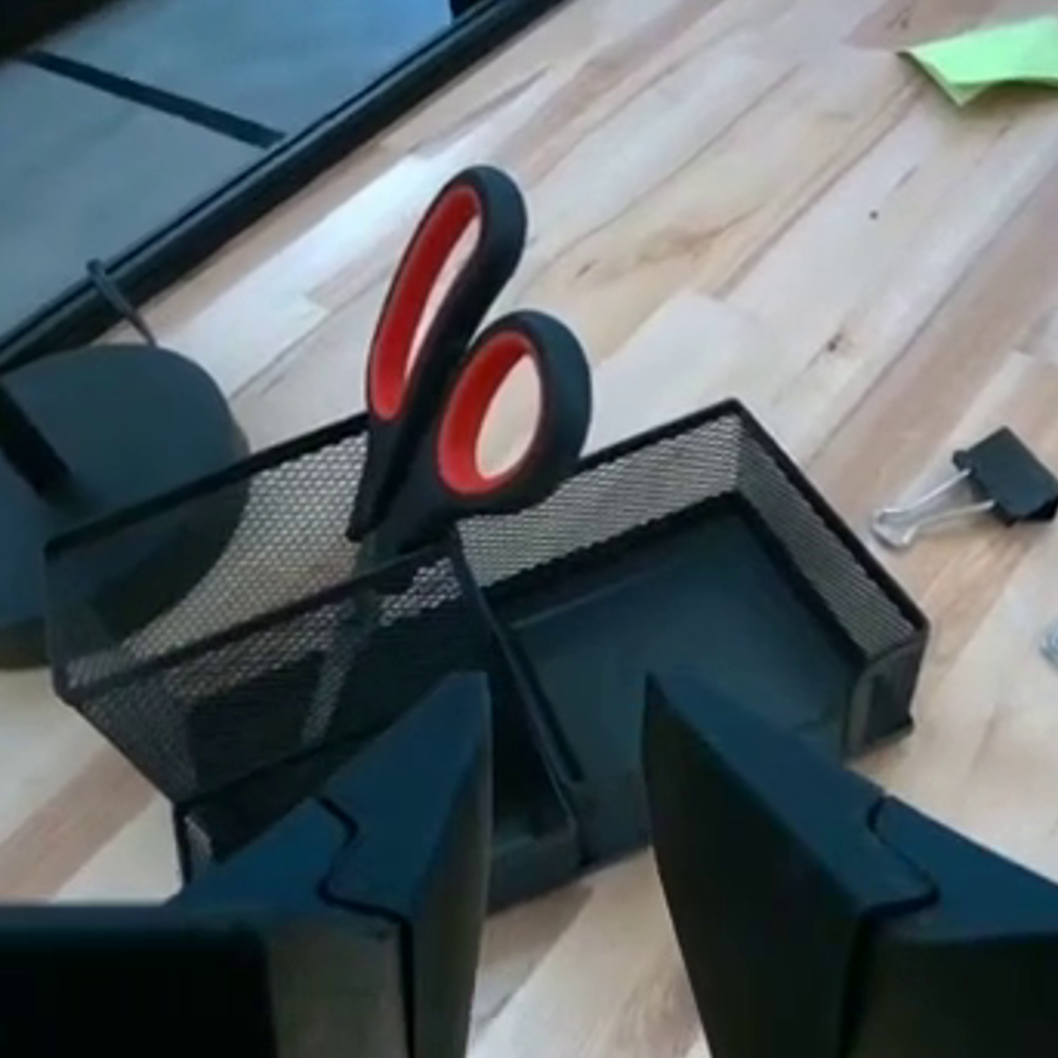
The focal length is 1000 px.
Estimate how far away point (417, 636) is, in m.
0.266
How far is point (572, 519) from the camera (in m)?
0.333
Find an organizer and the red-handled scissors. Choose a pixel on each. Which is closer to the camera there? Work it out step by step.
Organizer: at (683, 566), depth: about 34.1 cm
Red-handled scissors: at (436, 365), depth: about 22.7 cm
Compare the depths: 22.7 < 34.1
Closer: red-handled scissors
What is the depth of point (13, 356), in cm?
46.2
